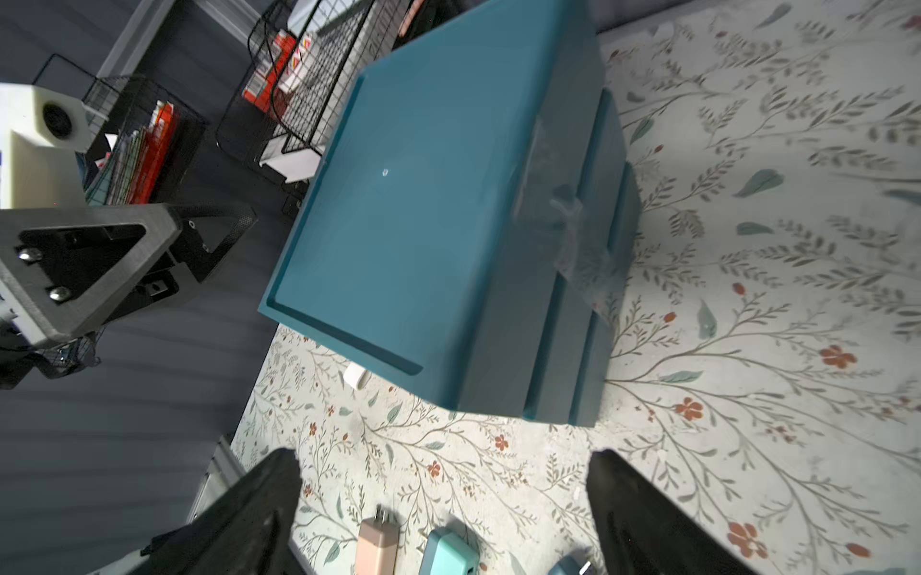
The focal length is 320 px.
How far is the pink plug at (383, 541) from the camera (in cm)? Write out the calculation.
Actual span ≈ 4.5 cm
Edges: (358, 538), (398, 543)
Span in pixels = √((398 − 358)² + (543 − 538)²) = 40 px
Depth = focal length × actual span / span in pixels = 320 × 4.5 / 40 = 36.0 cm
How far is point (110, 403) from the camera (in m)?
0.542
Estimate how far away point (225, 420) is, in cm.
67.3
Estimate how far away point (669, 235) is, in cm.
29.2
